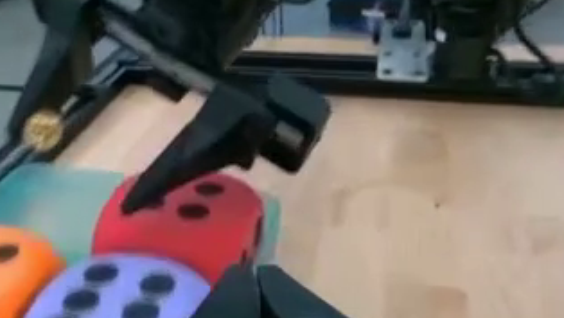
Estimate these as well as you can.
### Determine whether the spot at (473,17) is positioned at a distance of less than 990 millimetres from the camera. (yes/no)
Yes

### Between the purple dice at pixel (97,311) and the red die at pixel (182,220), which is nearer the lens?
The purple dice

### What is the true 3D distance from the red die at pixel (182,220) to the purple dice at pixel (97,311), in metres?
0.068 metres

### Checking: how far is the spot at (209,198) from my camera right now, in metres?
0.315 metres

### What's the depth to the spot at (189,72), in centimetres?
29.9 centimetres

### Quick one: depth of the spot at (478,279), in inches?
15.3 inches

